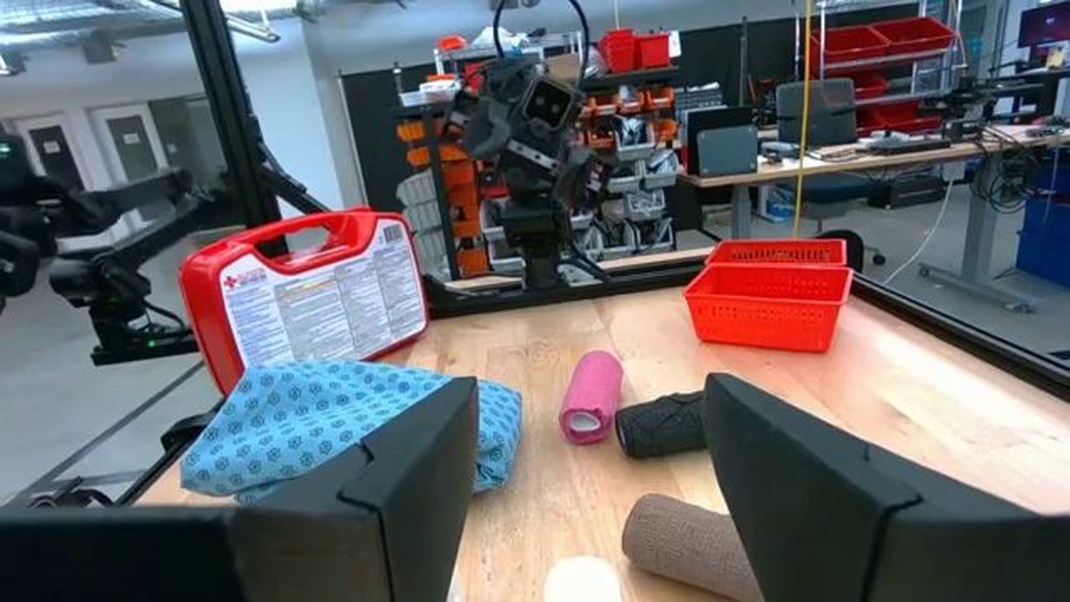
Pulling the basket at column 763, row 306 to centre it in the picture: is the trailing edge its left or right side?
Answer: Right
Sharing only one half of the picture, left or right, which half would mostly show the basket at column 763, row 306?
Answer: Right
